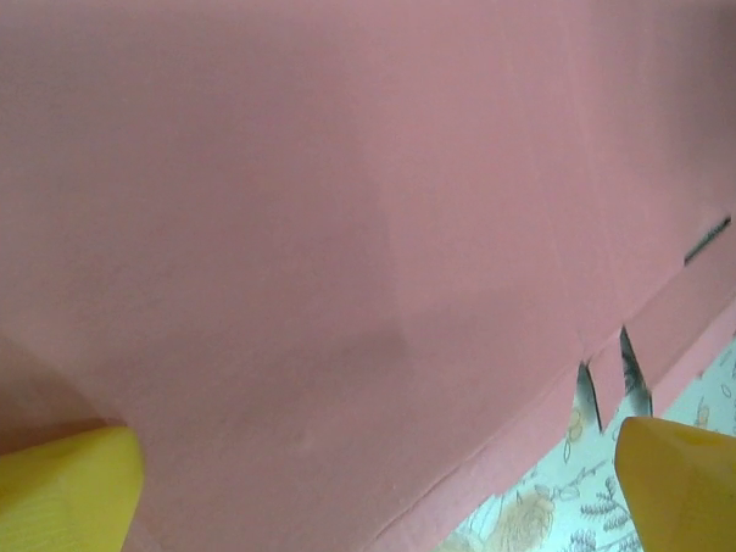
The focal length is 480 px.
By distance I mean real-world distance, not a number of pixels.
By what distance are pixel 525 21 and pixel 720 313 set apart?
0.171 meters

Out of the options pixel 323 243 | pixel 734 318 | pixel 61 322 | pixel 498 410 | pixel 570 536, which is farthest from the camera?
pixel 734 318

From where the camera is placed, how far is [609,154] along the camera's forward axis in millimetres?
159

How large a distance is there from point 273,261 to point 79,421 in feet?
0.158

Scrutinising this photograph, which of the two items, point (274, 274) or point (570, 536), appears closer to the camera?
point (274, 274)

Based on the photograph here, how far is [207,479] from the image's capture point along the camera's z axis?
0.344 feet

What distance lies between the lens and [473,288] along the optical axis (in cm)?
13.6

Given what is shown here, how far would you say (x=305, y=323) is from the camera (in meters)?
0.111

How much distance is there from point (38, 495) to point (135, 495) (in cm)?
2.8

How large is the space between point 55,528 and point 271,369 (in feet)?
0.157

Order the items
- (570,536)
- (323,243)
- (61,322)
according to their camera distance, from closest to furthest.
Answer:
(61,322), (323,243), (570,536)

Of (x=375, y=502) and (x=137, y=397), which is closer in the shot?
(x=137, y=397)

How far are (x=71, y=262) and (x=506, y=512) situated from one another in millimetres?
150

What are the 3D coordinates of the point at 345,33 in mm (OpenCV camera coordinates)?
(-5, -54, 106)

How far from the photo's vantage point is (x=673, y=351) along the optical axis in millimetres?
200

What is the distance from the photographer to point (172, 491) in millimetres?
101

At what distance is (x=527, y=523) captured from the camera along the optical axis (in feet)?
0.547

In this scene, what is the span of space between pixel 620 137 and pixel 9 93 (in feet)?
0.554

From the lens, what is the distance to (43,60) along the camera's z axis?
0.079m

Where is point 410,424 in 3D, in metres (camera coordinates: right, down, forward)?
(0.012, 0.041, 0.132)

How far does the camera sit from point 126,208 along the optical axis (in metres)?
0.089

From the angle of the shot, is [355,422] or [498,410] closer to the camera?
[355,422]

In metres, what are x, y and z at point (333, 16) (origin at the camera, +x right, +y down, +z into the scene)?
(-0.008, -0.057, 0.103)
